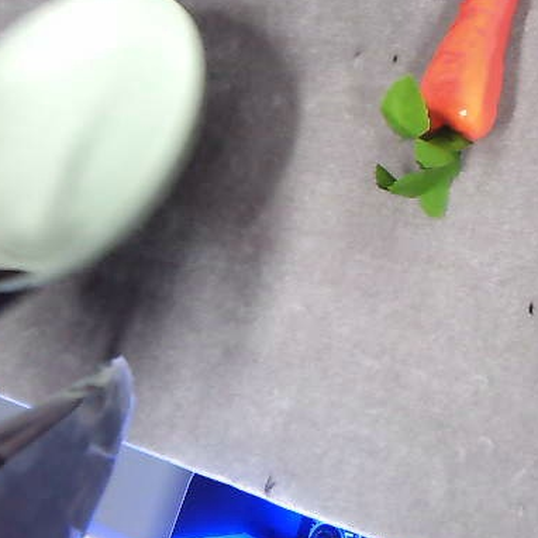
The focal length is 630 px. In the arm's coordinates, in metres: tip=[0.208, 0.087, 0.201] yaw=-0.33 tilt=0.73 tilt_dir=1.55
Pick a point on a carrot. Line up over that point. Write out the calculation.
Carrot: at (483, 37)
Spot straight below the gripper: (455, 434)
Gap right in the picture ≈ 0.027 m
Gap up in the picture ≈ 0.193 m
Picture right, in the arm's axes = (cos(yaw), sin(yaw)) = (cos(-0.33), sin(-0.33)) = (0.946, -0.324)
Picture up, in the arm's axes = (-sin(yaw), cos(yaw)) = (0.324, 0.946)
Move = gap right × picture right + gap up × picture up = 0.027 × (0.946, -0.324) + 0.193 × (0.324, 0.946) = (0.088, 0.174) m
Target = tip + move = (0.208, 0.087) + (0.088, 0.174) = (0.296, 0.261) m
Length of the move = √(0.088² + 0.174²) = 0.195 m
Already lined up (within 0.02 m)? 0.195 ≥ 0.02, so no
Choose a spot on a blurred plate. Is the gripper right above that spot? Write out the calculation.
Blurred plate: at (61, 127)
Spot straight below the gripper: (455, 434)
Gap right in the picture ≈ -0.238 m
Gap up in the picture ≈ 0.189 m
Picture right, in the arm's axes = (cos(yaw), sin(yaw)) = (cos(-0.33), sin(-0.33)) = (0.946, -0.324)
Picture up, in the arm's axes = (-sin(yaw), cos(yaw)) = (0.324, 0.946)
Move = gap right × picture right + gap up × picture up = -0.238 × (0.946, -0.324) + 0.189 × (0.324, 0.946) = (-0.164, 0.256) m
Target = tip + move = (0.208, 0.087) + (-0.164, 0.256) = (0.044, 0.343) m
Length of the move = √((-0.164)² + 0.256²) = 0.304 m
Lined up (within 0.02 m)? 0.304 ≥ 0.02, so no
